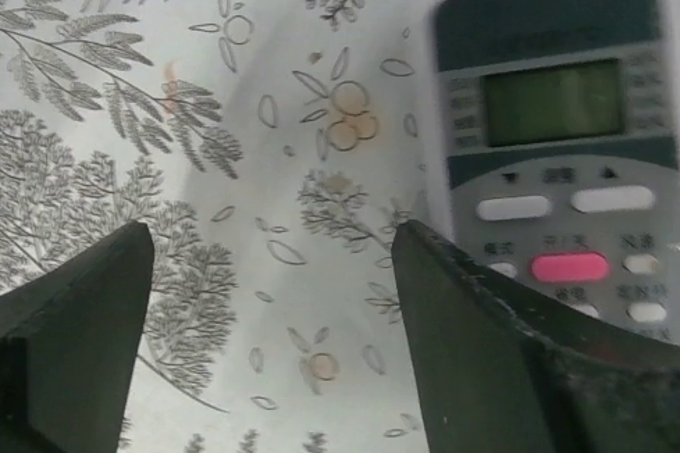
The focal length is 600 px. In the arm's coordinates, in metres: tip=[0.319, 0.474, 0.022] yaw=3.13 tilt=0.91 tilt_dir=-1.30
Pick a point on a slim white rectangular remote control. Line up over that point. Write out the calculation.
Slim white rectangular remote control: pixel (558, 118)
Going straight down, the gripper lands at: (291, 227)
Offset right in the picture ≈ 0.066 m
Offset up in the picture ≈ 0.029 m
Picture right, in the arm's axes = (cos(yaw), sin(yaw)) = (cos(3.13), sin(3.13)) = (-1.000, 0.012)
Picture up, in the arm's axes = (-sin(yaw), cos(yaw)) = (-0.012, -1.000)
Move = offset right × picture right + offset up × picture up = 0.066 × (-1.000, 0.012) + 0.029 × (-0.012, -1.000) = (-0.066, -0.028) m
New position = tip + move = (0.319, 0.474) + (-0.066, -0.028) = (0.253, 0.446) m
Length of the move = √((-0.066)² + (-0.028)²) = 0.072 m
Already lined up (within 0.02 m)? 0.072 ≥ 0.02, so no
